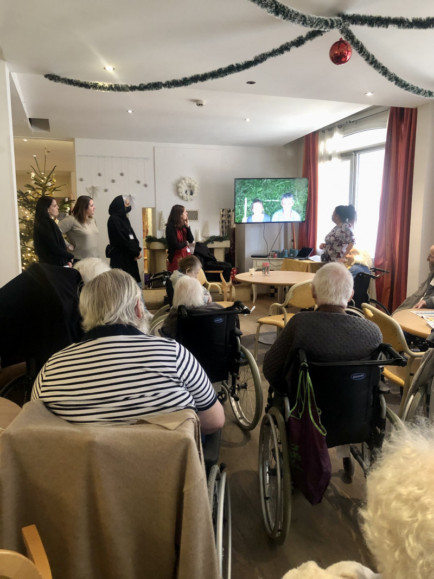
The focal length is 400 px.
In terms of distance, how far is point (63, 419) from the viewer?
1029 millimetres

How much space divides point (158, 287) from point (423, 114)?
4.44 meters

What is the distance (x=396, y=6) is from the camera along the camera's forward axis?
2379 mm

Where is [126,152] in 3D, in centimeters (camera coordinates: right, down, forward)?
(-155, -235, 680)

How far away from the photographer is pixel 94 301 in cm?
125

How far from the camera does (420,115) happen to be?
13.7 ft

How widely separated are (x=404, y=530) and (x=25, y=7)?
303cm

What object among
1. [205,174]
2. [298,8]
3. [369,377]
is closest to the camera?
[369,377]

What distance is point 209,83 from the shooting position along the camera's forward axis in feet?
11.7

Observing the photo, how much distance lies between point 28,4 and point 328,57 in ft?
6.76

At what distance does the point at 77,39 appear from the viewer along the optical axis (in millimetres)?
2723

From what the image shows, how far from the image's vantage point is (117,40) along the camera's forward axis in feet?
8.94

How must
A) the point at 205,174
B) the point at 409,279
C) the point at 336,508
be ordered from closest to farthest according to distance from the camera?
the point at 336,508
the point at 409,279
the point at 205,174

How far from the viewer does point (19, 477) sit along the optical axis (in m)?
0.83

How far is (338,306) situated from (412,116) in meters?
3.83

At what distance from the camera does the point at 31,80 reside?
150 inches

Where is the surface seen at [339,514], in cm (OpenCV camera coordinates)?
(54, 100, 175)

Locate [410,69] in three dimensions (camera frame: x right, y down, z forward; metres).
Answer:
(1.60, -1.82, 3.28)

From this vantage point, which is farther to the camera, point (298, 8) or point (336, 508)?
point (298, 8)

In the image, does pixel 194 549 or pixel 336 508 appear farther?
pixel 336 508

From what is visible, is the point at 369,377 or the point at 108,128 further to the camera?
the point at 108,128

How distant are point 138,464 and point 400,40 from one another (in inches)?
127

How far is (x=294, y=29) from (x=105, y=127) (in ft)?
12.9
